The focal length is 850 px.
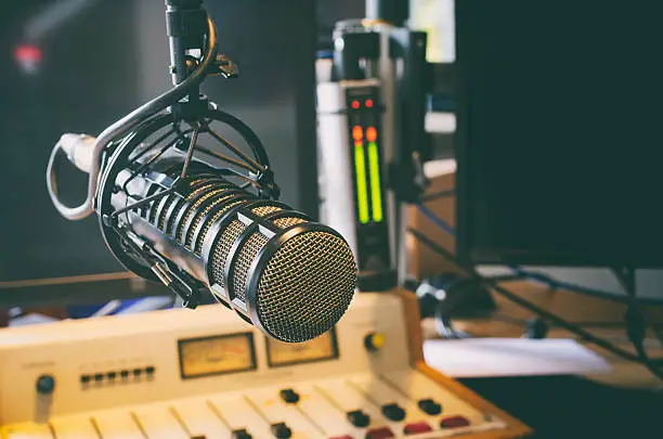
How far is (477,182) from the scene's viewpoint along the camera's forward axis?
53.9 inches

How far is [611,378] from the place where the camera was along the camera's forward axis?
4.55 feet

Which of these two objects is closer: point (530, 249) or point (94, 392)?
point (94, 392)

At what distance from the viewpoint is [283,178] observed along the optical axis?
136cm

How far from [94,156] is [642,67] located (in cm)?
95

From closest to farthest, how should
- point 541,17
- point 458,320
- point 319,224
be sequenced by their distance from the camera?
1. point 319,224
2. point 541,17
3. point 458,320

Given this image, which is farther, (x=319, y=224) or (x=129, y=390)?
(x=129, y=390)

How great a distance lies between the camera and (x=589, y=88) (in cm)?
131

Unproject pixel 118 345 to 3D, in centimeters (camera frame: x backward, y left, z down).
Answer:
(-114, 29, 17)

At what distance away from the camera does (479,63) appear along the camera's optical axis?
4.39ft

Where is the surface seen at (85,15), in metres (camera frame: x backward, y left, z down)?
(-1.23, 0.36, -0.30)

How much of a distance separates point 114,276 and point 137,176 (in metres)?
0.68

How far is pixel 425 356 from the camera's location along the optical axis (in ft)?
4.60

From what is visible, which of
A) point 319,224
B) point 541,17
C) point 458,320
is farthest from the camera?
point 458,320

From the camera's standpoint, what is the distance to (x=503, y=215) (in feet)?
4.49

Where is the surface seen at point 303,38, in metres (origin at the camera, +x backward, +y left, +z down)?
(-1.34, 0.04, -0.29)

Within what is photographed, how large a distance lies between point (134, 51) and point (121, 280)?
34 centimetres

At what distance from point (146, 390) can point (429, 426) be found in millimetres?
382

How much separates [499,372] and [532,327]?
222 mm

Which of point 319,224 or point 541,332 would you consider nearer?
point 319,224

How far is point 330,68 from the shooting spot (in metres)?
1.41

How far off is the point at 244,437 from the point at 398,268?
51 cm

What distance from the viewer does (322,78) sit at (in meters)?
1.42
